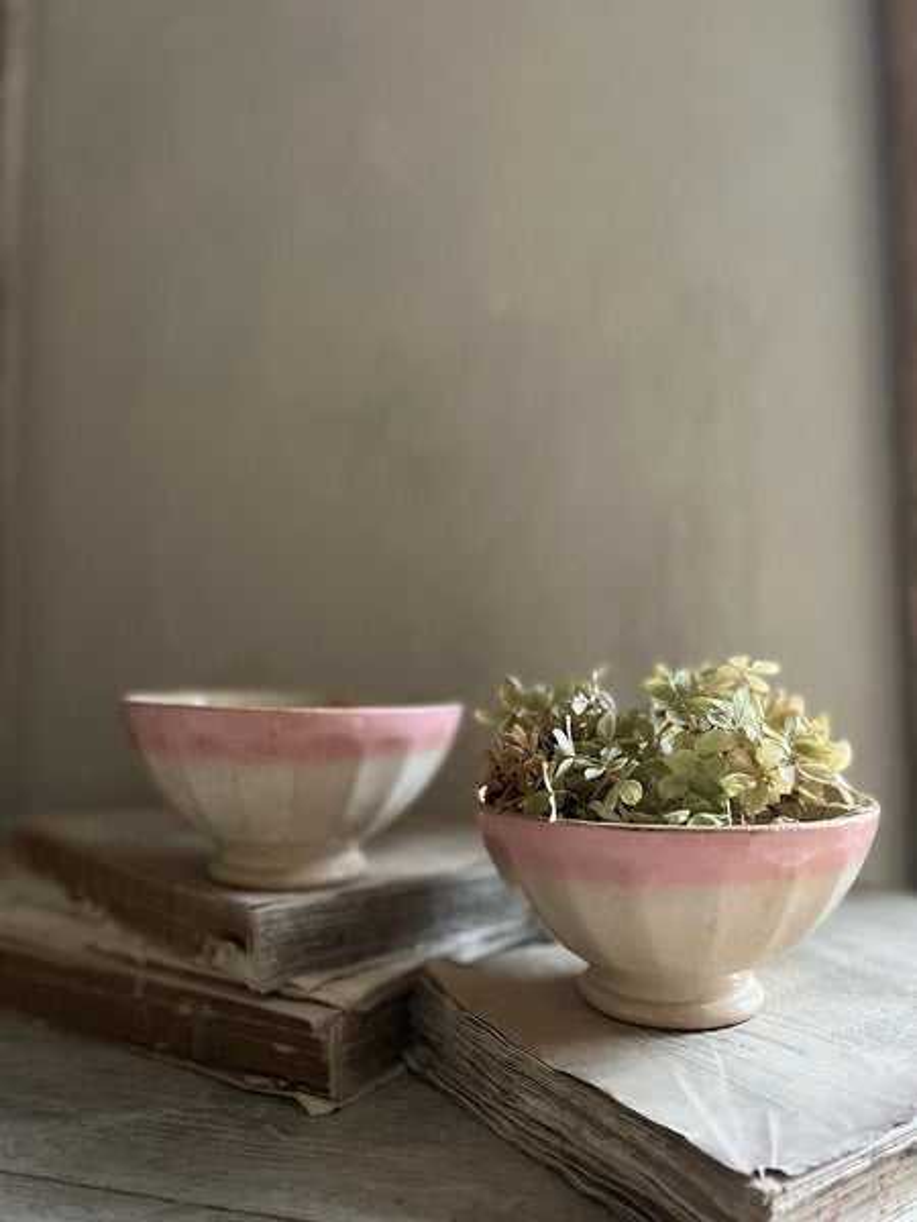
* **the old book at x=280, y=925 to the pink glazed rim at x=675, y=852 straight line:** 175 millimeters
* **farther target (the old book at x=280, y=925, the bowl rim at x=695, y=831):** the old book
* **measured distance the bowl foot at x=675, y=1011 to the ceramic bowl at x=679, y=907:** 49 millimeters
